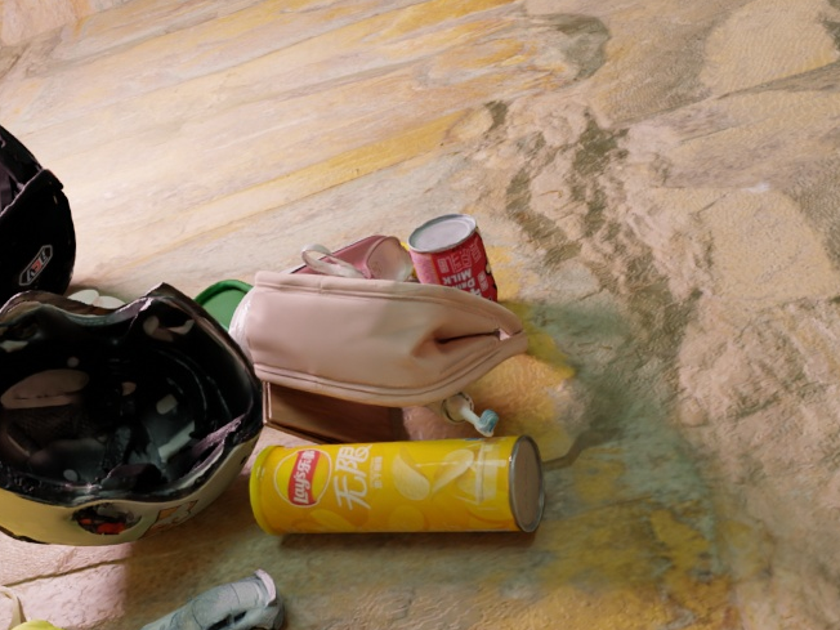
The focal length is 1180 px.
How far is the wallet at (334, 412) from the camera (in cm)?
98.6
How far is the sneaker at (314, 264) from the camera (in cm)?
111.5
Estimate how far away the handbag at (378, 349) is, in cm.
97.7
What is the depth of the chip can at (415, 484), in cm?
87.9
